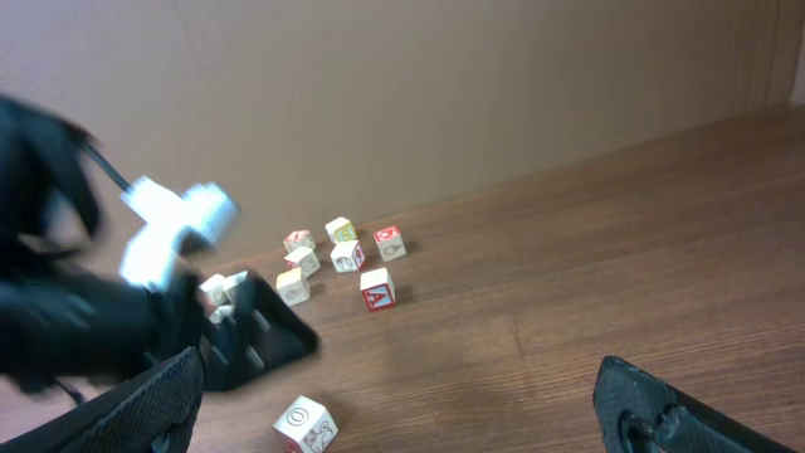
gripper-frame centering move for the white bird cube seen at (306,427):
7 cm left, 17 cm down.
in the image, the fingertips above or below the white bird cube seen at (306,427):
Above.
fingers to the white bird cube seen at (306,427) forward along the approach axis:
13 cm.
